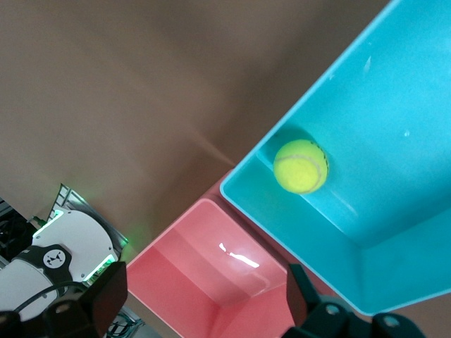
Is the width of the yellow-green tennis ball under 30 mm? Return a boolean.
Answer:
false
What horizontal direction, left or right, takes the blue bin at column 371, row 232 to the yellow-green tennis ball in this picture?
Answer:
left
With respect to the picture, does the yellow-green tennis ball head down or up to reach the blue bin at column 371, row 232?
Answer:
down
